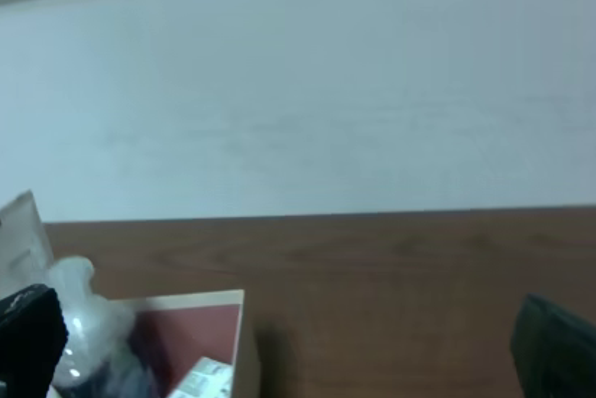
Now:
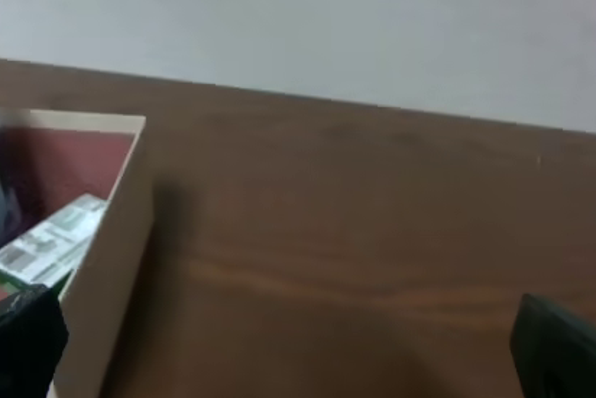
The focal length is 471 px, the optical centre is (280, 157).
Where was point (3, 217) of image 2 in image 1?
[145, 392]
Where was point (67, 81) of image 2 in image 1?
[164, 236]
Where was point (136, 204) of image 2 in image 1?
[248, 367]
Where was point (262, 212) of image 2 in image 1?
[352, 346]
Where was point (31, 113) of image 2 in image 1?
[156, 300]
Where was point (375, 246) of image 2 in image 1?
[461, 369]
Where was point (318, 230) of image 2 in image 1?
[406, 359]
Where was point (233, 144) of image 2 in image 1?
[315, 277]
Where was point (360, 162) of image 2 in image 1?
[434, 278]
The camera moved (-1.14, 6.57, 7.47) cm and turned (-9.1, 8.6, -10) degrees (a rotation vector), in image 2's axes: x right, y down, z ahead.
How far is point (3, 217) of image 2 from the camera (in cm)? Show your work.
In image 1: (145, 392)
Lens distortion: small
Corrected for the turn = (145, 392) rotated by (9.1, -8.6, 10) degrees = (42, 284)
Shift in y = 284 - 217 = 67 px
Pixels from centre = 284 - 157 = 127 px
Depth = (focal length * move down - pixels from centre * move ahead) / shift = (471 * 6.57 - 127 * 7.47) / 67 = (3094.47 - 948.69) / 67 = 2145.78 / 67 = 32.0 cm
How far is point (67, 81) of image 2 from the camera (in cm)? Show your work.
In image 1: (164, 236)
Lens distortion: small
Corrected for the turn = (164, 236) rotated by (9.1, -8.6, 10) degrees = (81, 134)
Shift in y = 134 - 81 = 53 px
Pixels from centre = 134 - 157 = -23 px
Depth = (focal length * move down - pixels from centre * move ahead) / shift = (471 * 6.57 - (-23) * 7.47) / 53 = (3094.47 - (-171.81)) / 53 = 3266.28 / 53 = 61.6 cm
